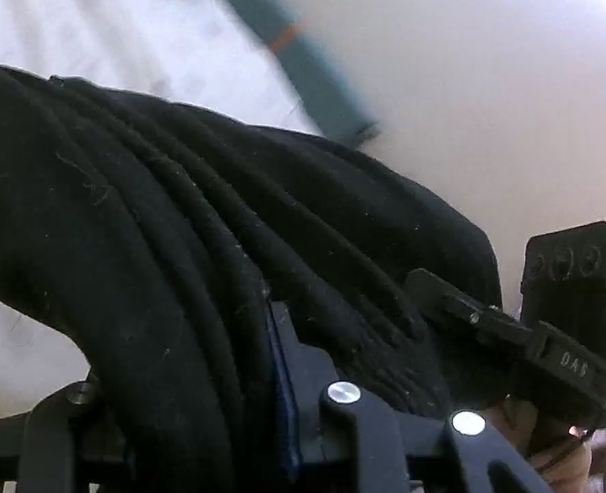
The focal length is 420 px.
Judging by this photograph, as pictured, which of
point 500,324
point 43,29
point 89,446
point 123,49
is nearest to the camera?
point 89,446

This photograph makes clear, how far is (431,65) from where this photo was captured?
50.93 inches

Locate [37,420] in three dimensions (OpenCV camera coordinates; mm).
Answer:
(-49, 35, 64)

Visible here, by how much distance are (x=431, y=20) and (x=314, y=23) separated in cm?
46.7

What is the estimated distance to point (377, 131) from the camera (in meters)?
1.387

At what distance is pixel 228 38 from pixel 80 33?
2.005ft

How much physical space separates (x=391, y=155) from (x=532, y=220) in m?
0.521

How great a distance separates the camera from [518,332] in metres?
0.192

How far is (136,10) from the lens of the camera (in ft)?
2.890

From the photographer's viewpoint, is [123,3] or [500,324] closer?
[500,324]

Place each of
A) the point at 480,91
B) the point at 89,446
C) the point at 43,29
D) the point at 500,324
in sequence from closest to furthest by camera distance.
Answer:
the point at 89,446
the point at 500,324
the point at 43,29
the point at 480,91

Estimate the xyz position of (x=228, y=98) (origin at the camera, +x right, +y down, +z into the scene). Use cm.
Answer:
(-17.9, -36.8, 99.2)

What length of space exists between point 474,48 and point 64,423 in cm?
148.6

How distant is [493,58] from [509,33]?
0.114 meters

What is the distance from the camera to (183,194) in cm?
10.9

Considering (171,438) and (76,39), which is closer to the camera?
(171,438)

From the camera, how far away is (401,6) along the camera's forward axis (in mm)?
1321

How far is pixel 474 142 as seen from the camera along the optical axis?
1.252m

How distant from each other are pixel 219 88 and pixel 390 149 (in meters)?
0.639

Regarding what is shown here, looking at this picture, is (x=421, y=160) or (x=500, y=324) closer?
(x=500, y=324)

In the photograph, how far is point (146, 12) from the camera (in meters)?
0.920

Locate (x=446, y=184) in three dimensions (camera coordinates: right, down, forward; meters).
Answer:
(0.471, -0.190, 1.304)

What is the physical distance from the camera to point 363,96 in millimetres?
1408
